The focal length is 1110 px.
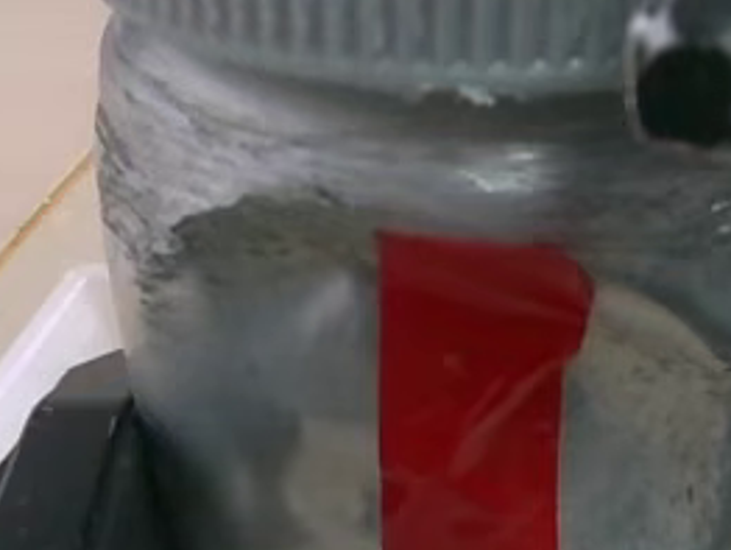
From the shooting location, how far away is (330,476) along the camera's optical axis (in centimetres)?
6.9

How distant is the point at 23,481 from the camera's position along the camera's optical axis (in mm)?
73

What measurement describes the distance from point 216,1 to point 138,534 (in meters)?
0.039

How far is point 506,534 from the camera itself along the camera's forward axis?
0.224 feet

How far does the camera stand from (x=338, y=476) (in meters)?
0.068

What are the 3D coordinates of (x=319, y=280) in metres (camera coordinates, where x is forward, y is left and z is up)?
(0.062, 0.003, 0.000)

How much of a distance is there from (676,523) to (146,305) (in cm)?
3.6

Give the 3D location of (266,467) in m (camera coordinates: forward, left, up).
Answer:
(0.071, 0.006, -0.012)

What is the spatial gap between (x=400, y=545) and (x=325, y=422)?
0.033ft

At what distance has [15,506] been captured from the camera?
71mm

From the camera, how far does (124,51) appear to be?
65 millimetres

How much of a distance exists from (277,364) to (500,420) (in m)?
0.014

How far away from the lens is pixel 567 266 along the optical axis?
59 millimetres

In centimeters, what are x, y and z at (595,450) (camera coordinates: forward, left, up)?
(6.5, -1.4, -1.0)

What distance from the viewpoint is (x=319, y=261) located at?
0.200ft

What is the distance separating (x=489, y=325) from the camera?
61mm
